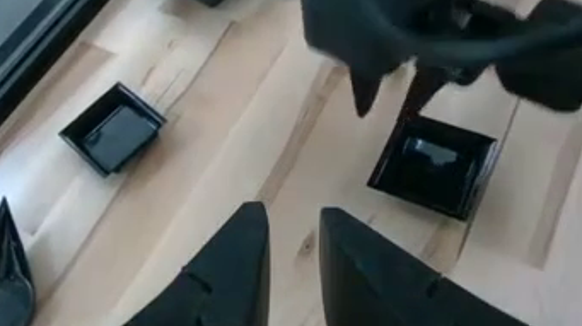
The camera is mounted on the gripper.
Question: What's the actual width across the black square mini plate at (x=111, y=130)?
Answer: 6.2 cm

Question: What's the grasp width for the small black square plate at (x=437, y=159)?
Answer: 6.3 cm

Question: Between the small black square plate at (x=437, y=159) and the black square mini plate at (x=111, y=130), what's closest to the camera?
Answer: the small black square plate

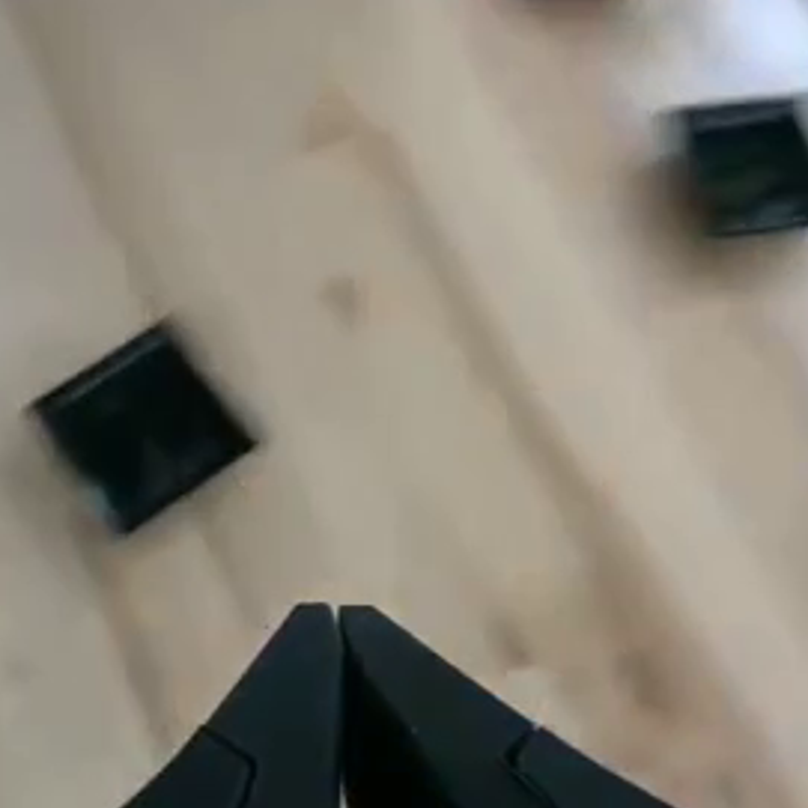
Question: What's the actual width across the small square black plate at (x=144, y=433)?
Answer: 5.7 cm

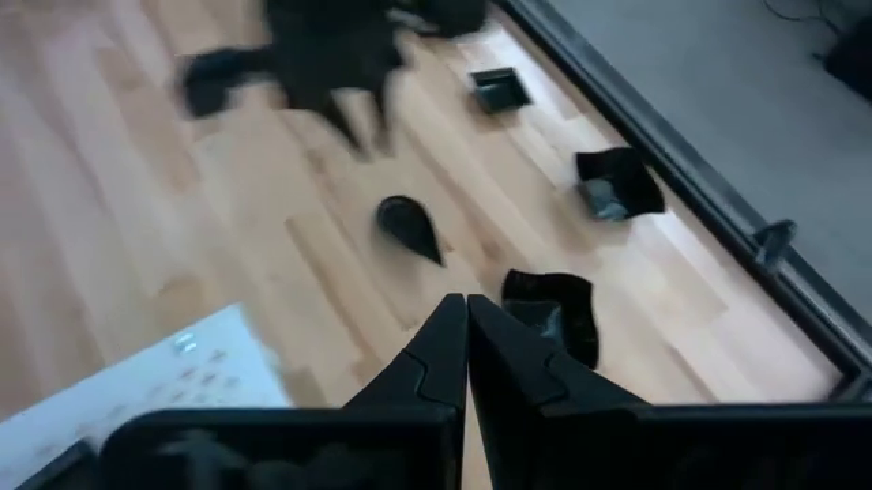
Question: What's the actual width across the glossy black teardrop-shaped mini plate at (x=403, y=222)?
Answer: 4.1 cm

